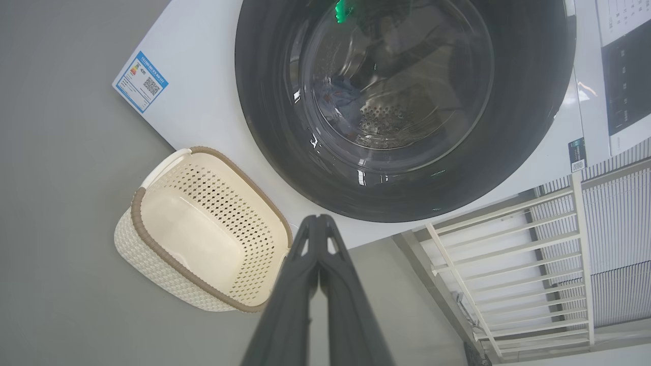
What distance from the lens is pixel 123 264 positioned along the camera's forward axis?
37.8cm

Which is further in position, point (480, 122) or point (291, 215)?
point (291, 215)

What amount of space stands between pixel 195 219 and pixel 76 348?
0.265 metres

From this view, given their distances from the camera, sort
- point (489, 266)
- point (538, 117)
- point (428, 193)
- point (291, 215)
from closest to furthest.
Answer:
point (538, 117) → point (428, 193) → point (291, 215) → point (489, 266)

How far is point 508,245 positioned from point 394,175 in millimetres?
1278

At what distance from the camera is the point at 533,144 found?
350 mm

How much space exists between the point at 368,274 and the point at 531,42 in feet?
3.022

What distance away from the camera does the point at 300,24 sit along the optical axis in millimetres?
350

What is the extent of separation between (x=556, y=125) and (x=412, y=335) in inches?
43.07

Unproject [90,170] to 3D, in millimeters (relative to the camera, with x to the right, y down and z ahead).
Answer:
(-385, -13, 394)

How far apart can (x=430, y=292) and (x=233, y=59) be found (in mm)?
1593

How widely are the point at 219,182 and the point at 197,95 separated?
0.173m

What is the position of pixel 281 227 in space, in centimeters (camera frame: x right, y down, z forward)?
(-9.4, 11.0, 54.2)

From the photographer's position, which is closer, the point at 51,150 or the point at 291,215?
the point at 51,150

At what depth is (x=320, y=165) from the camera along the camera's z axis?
0.443 m

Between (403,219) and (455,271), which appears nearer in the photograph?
(403,219)

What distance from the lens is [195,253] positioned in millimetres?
487

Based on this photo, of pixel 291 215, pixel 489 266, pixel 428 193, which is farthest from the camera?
pixel 489 266

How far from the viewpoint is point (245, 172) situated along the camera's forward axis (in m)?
0.523

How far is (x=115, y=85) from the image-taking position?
46.4 centimetres

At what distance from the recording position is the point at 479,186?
1.315 ft

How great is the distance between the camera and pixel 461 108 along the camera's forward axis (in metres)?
0.380

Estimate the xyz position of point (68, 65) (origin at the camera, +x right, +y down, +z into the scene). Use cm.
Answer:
(-46.3, -20.4, 42.2)
